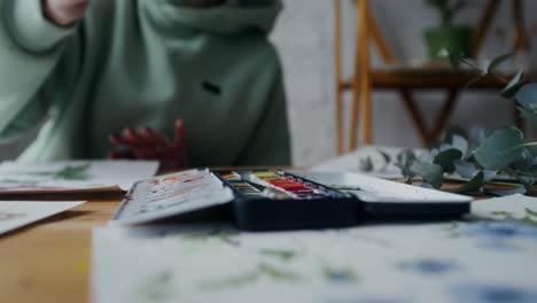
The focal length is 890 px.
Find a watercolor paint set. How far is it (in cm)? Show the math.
Location: (285, 200)
Endpoints: (126, 196), (471, 200)
Span in pixels = √((471 − 126)² + (200 − 196)²) = 345 px
True span ≈ 27.0 cm
Depth = focal length × true span / span in pixels = 890 × 27.0 / 345 = 69.7 cm
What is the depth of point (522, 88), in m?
0.81
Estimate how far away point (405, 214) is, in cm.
69.3
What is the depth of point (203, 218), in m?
0.71
